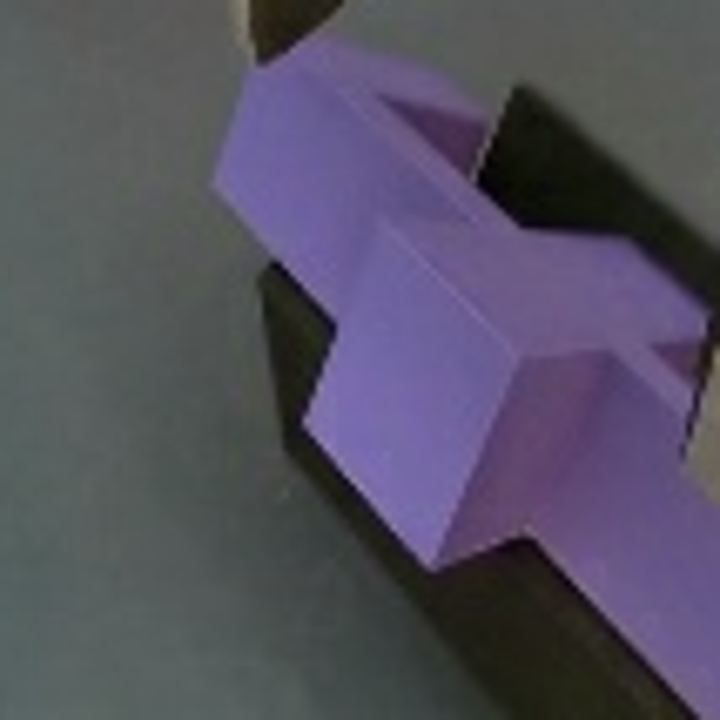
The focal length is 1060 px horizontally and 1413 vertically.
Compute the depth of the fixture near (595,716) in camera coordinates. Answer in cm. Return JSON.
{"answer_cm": 19}
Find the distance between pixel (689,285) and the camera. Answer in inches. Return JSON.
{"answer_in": 9}
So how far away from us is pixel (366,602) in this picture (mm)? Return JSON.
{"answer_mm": 242}
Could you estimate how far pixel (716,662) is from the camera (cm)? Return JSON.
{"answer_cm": 17}
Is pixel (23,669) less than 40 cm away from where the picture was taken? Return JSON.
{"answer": true}
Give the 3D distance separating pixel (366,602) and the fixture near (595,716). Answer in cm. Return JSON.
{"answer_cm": 7}
